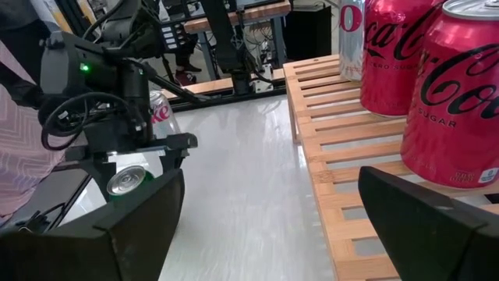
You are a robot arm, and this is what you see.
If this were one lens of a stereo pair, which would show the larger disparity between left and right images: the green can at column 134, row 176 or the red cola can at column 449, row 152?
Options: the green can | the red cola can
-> the red cola can
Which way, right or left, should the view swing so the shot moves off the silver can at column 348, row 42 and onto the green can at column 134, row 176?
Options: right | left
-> left
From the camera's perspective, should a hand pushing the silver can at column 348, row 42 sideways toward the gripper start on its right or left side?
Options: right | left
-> right
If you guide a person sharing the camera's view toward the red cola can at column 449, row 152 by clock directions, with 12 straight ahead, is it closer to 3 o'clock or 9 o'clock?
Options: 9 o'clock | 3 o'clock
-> 3 o'clock
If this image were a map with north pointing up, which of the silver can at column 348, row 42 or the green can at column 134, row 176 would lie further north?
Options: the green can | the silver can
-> the silver can
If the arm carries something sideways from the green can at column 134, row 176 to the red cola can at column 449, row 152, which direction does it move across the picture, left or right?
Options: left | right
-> right
